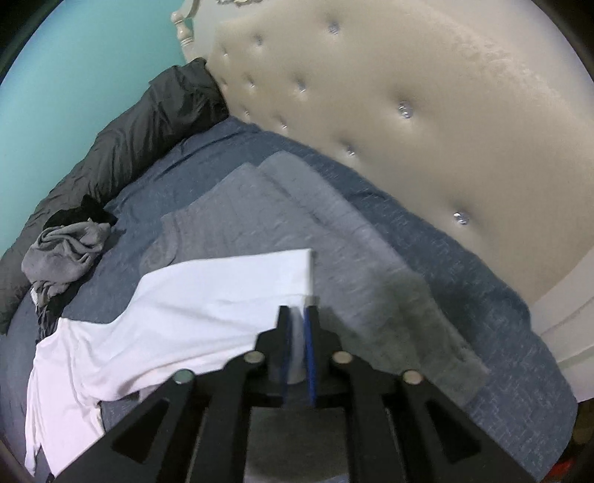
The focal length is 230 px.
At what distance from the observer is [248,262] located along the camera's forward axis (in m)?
0.142

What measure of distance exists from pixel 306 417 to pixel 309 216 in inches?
4.84

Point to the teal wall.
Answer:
(85, 62)

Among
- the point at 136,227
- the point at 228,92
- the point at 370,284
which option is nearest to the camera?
the point at 370,284

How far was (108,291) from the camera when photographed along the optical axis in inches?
12.43

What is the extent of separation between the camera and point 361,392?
0.053 metres

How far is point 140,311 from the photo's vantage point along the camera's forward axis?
14.0 cm

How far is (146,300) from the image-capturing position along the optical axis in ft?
0.474

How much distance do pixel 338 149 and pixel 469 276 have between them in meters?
0.249

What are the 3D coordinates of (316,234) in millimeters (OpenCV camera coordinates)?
(13, -12, 145)

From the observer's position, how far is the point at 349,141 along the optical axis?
280mm

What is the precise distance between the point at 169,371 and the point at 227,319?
5.1 cm

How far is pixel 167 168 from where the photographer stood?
49.5cm

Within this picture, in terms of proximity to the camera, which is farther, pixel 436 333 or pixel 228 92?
pixel 228 92

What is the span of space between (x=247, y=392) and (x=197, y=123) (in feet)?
2.224

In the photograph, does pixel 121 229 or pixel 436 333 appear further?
pixel 121 229

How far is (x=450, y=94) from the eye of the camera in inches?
4.89

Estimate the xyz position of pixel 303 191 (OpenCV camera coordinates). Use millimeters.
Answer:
(6, -50, 176)
